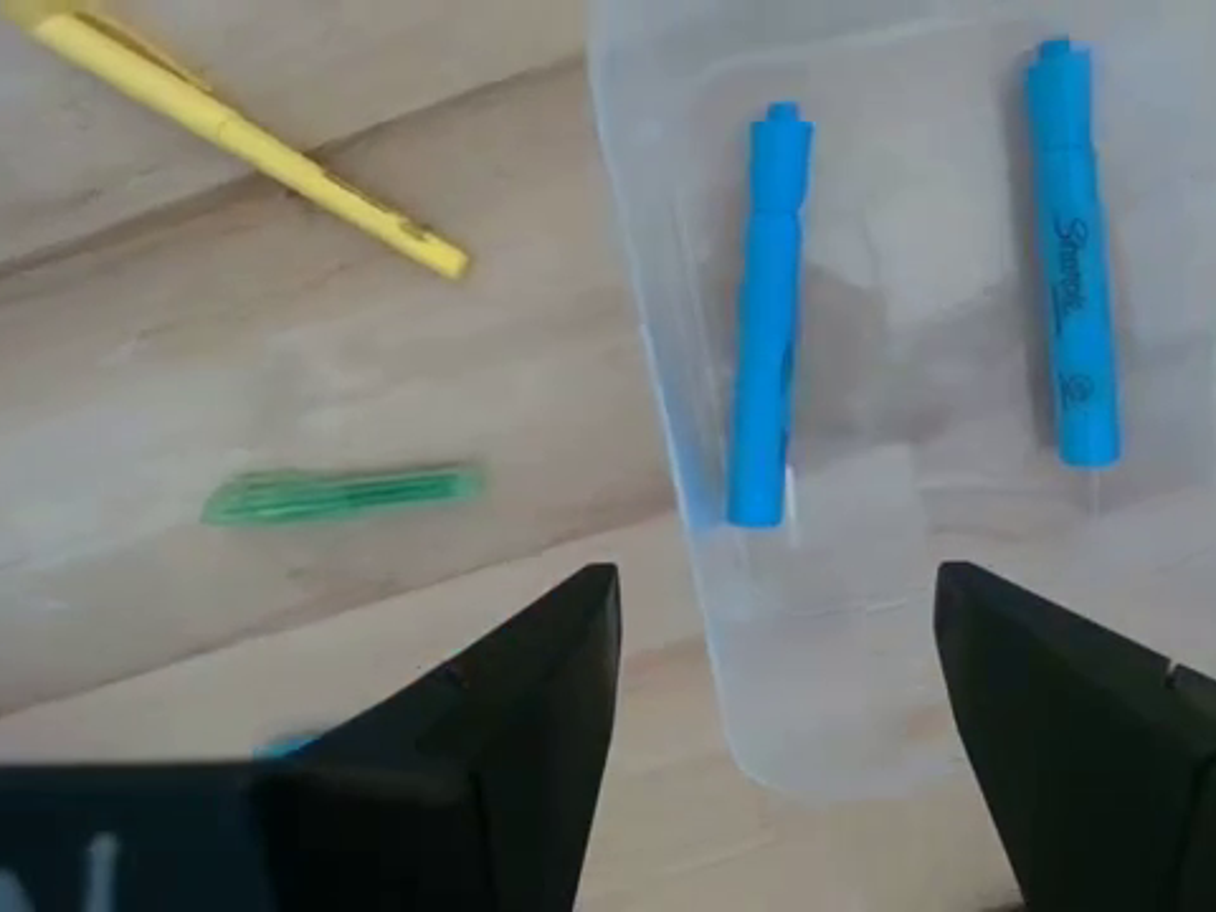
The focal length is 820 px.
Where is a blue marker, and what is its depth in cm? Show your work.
Position in the image: (1062, 72)
Edge pixels: (1042, 257), (1105, 251)
Span in pixels = √((1105 - 1042)² + (257 - 251)²) = 63 px
Physical span ≈ 1.7 cm
Distance from the camera = focal length · physical span / span in pixels = 820 · 1.7 / 63 = 22.1 cm
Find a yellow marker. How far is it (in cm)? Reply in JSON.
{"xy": [100, 39], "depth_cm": 22.1}
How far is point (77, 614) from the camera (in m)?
0.279
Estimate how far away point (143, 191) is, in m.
0.241
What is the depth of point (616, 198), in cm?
24.2
